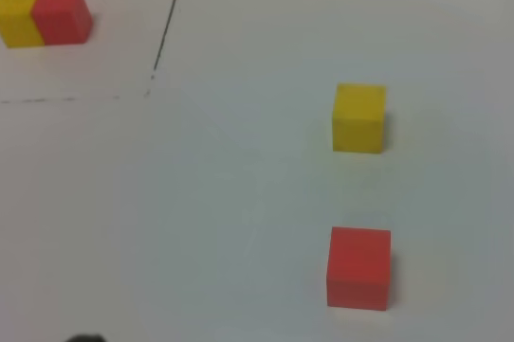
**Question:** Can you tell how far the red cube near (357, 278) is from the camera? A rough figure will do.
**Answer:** 15 inches

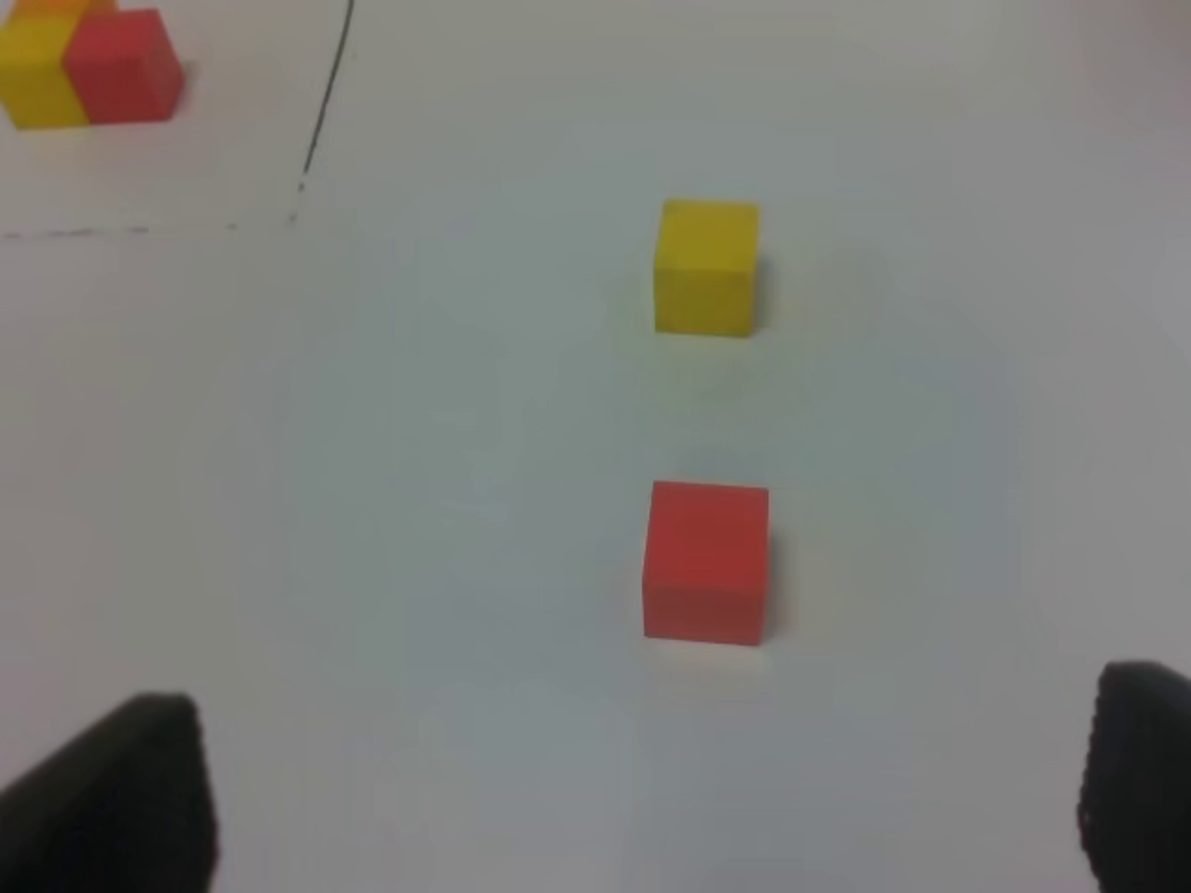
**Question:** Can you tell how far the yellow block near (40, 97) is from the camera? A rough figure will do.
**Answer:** 23 inches

